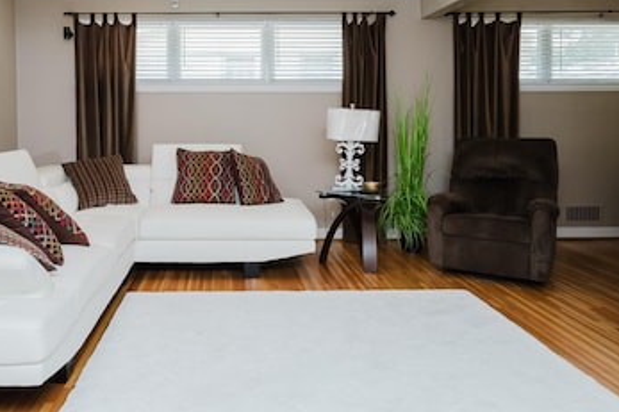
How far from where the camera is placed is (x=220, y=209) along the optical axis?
4.77m

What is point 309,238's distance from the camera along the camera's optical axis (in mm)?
4592

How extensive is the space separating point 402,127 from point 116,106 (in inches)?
102

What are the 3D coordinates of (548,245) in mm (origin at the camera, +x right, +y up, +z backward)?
(1575, -250, -4514)

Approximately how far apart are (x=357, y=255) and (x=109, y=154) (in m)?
2.37

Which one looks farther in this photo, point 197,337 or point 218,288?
point 218,288

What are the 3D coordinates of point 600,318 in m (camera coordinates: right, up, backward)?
(1.63, -0.63, -3.92)

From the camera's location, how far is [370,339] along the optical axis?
331 centimetres

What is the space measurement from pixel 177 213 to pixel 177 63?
1.77 m

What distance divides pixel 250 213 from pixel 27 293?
7.85ft

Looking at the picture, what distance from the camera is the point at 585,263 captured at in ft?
17.6

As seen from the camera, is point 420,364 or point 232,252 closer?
point 420,364

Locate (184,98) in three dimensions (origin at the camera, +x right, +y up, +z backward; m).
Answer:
(-1.18, 1.02, -5.68)

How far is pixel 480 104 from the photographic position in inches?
236

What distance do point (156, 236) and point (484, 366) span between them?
240cm

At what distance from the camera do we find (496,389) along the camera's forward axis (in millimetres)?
2784

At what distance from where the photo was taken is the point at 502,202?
521 centimetres

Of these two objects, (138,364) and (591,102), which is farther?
(591,102)

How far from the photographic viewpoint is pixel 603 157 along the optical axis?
6.41 meters

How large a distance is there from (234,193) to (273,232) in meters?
0.76

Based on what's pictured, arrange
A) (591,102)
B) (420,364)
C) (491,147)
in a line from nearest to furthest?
1. (420,364)
2. (491,147)
3. (591,102)

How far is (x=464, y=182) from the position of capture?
529 cm

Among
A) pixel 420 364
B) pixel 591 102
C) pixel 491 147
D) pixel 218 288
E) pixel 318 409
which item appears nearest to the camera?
pixel 318 409
